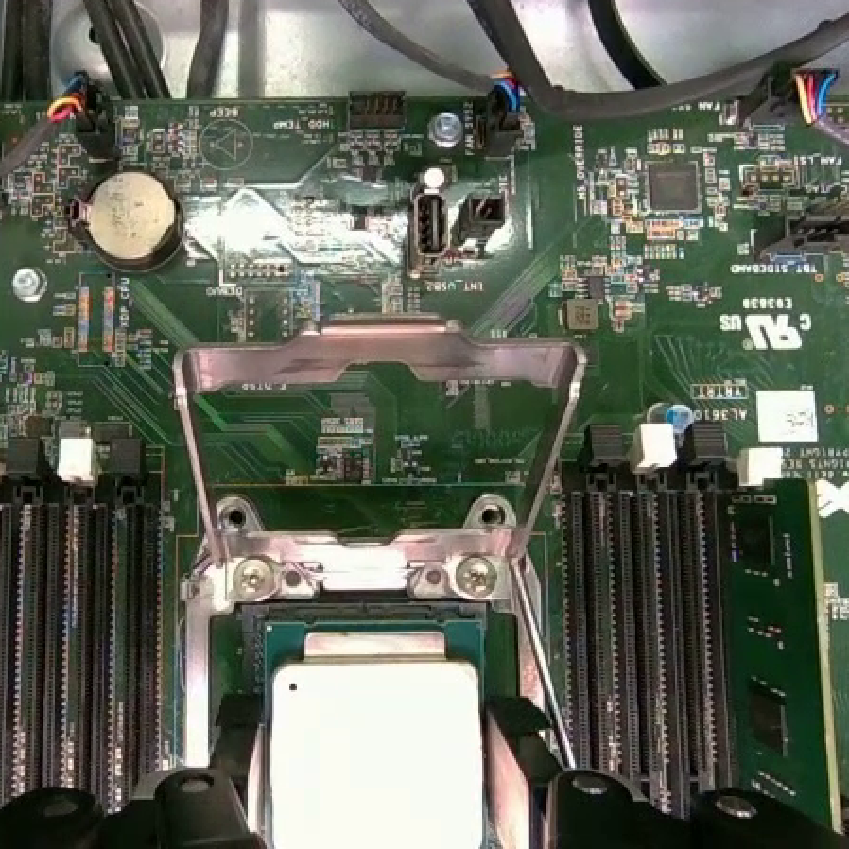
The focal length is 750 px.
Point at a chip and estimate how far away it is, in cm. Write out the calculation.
Pixel: (674, 191)
Edge pixels: (649, 186), (698, 186)
Size in the image = 698 - 649 = 49 px
Physical size: about 1.1 cm
Depth = focal length * physical size / size in the image = 750 * 1.1 / 49 = 16.8 cm
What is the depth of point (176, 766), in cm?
15.7
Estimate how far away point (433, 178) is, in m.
0.158
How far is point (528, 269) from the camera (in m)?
0.169
